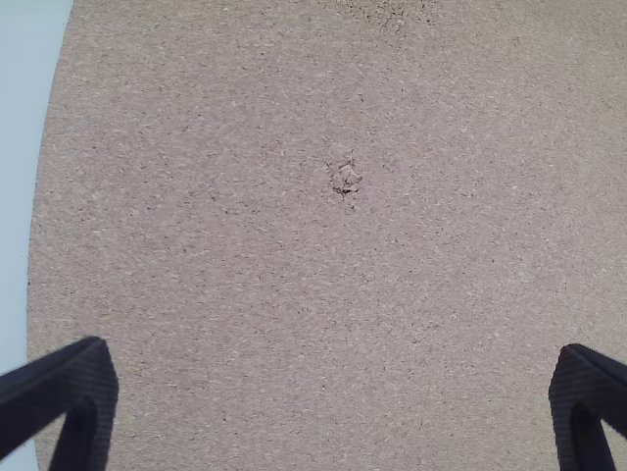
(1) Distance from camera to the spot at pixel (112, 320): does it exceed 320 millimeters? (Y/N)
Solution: N
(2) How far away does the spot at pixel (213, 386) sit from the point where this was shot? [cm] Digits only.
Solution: 19.7
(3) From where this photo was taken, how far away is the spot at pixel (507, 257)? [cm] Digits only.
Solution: 22.3
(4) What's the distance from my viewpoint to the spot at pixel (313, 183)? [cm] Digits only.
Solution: 19.9
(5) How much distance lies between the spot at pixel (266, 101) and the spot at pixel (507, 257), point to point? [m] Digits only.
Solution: 0.119
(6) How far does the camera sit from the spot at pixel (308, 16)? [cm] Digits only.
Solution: 19.3
